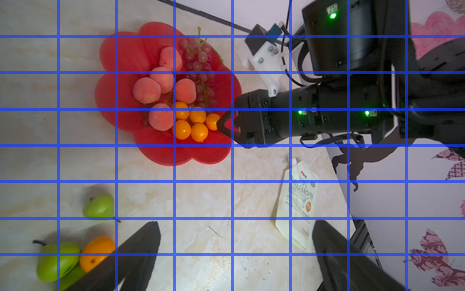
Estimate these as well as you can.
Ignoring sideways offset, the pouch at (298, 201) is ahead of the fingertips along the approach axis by 9.7 in.
